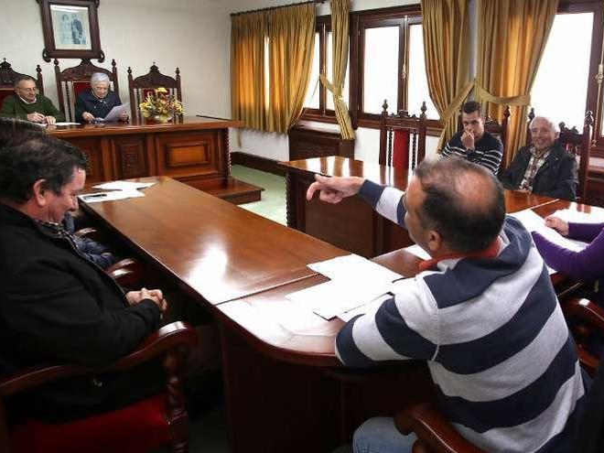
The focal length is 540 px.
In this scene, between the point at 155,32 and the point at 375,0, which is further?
the point at 155,32

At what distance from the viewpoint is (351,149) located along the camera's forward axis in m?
5.99

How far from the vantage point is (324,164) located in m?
3.75

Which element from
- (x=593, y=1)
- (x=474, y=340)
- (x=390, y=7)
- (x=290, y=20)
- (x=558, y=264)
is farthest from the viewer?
(x=290, y=20)

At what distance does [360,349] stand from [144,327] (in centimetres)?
59

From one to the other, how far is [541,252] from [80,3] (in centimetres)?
665

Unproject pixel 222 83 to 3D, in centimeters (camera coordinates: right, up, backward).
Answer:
(-116, 210, -799)

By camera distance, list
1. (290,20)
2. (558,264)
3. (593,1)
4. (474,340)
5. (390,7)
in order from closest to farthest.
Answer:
(474,340)
(558,264)
(593,1)
(390,7)
(290,20)

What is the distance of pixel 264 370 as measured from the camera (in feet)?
5.42

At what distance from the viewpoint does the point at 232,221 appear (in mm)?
2302

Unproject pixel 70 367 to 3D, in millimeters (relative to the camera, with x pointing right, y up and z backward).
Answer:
(-529, -322, -1255)

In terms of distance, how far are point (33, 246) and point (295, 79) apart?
576 cm

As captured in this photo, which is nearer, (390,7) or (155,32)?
(390,7)

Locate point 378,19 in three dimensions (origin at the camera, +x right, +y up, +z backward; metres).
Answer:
(0.80, 2.17, -5.62)

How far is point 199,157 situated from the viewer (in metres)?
5.52

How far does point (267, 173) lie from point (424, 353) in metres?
6.49

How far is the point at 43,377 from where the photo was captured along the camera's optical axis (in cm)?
123

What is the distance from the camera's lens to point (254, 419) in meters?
1.66

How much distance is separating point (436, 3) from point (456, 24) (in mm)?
287

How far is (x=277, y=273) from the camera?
1.69 m

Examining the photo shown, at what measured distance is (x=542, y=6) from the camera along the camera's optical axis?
4.04m

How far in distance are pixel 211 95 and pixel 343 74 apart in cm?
260

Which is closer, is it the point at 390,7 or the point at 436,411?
the point at 436,411
